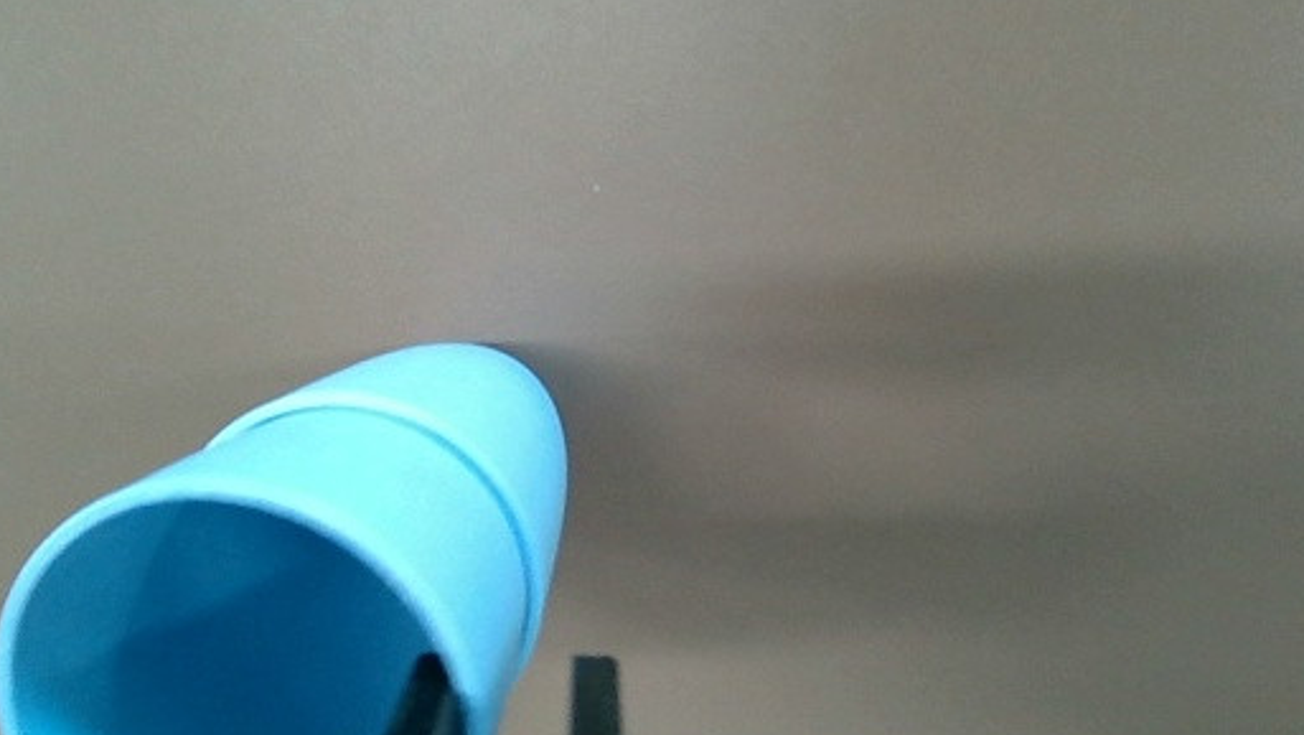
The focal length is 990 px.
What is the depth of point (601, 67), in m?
0.27
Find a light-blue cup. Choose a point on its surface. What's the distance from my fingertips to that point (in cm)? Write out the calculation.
Where the fingertips would meet: pixel (521, 718), depth ≈ 16.4 cm
Light-blue cup: pixel (219, 624), depth ≈ 20.1 cm
Forward = object depth - fingertip depth = 20.1 - 16.4 = 3.7 cm
Right of the fingertips ≈ -6.4 cm
Down from the fingertips ≈ -0.5 cm
Total distance = sqrt(forward^2 + right^2 + down^2) = sqrt(3.7^2 + (-6.4)^2 + (-0.5)^2) = 7.4 cm
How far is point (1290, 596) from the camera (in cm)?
27.0
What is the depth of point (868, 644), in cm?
29.3
